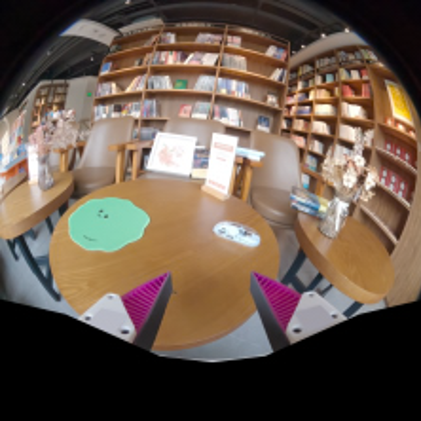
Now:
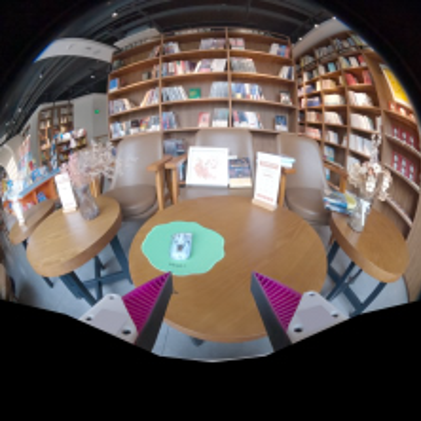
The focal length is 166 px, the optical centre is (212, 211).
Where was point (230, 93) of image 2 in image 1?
[215, 88]
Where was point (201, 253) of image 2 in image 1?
[119, 231]
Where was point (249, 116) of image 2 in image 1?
[230, 113]
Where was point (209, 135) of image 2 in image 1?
[180, 123]
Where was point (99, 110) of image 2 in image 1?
[91, 93]
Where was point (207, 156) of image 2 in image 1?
[174, 143]
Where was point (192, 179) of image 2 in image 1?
[154, 164]
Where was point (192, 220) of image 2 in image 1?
[127, 198]
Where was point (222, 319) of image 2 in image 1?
hidden
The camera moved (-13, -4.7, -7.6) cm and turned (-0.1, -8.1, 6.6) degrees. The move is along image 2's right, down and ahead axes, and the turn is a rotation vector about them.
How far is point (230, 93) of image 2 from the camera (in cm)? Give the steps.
Same point in image 1: (215, 88)
Lens distortion: too large to triangulate
Depth by eye ≈ 161.5 cm
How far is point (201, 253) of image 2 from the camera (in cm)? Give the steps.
Same point in image 1: (119, 231)
Lens distortion: too large to triangulate
Depth by eye ≈ 44.2 cm
